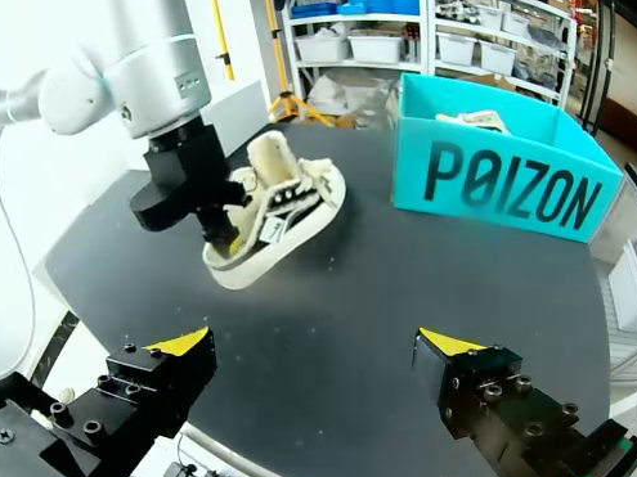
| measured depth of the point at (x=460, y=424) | 6.0 centimetres |
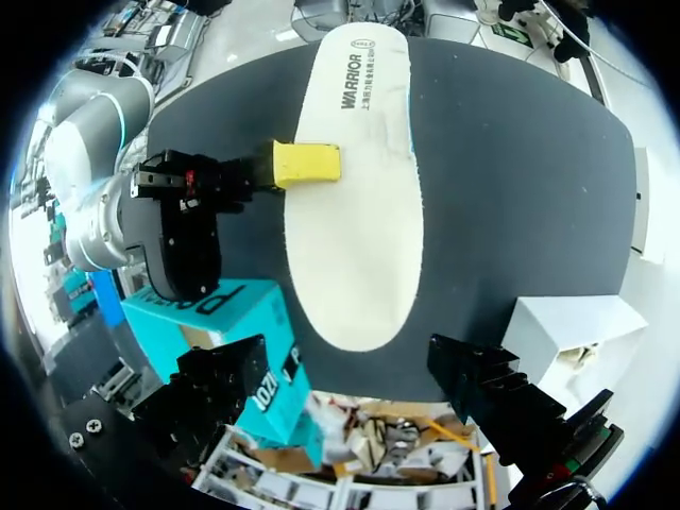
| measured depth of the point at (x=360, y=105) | 11.5 centimetres |
